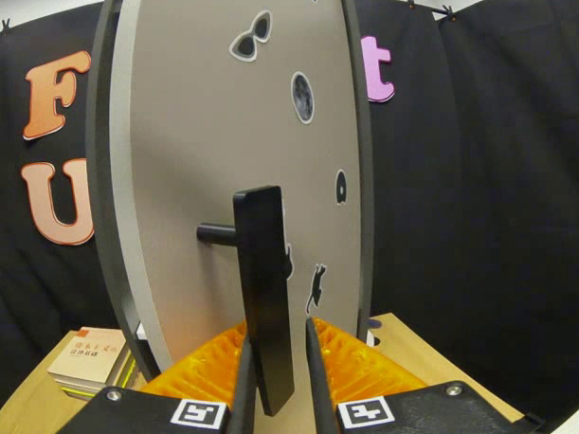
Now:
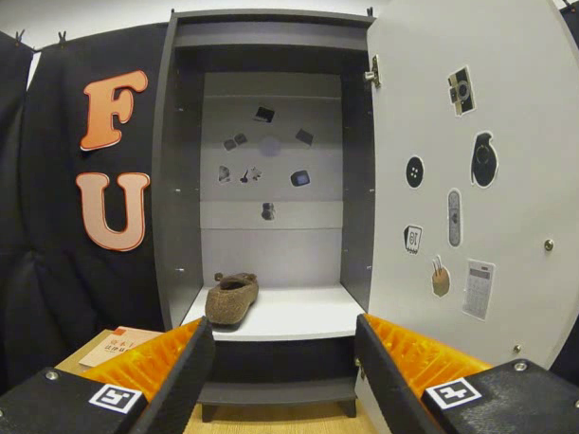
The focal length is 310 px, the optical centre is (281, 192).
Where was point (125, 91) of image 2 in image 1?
[68, 73]
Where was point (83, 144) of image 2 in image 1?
[26, 133]
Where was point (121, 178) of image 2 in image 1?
[67, 166]
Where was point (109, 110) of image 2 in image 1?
[52, 94]
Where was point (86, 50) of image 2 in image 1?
[30, 36]
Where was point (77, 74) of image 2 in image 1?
[20, 61]
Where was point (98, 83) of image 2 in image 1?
[40, 68]
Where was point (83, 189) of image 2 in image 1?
[29, 182]
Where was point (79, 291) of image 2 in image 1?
[39, 292]
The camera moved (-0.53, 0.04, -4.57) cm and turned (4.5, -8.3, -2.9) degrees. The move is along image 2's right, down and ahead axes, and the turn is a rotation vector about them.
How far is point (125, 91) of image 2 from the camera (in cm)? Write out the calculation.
Same point in image 1: (68, 73)
Lens distortion: too large to triangulate
Estimated depth ≈ 82.7 cm
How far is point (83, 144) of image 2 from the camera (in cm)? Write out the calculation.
Same point in image 1: (26, 133)
Lens distortion: too large to triangulate
Estimated depth ≈ 81.8 cm
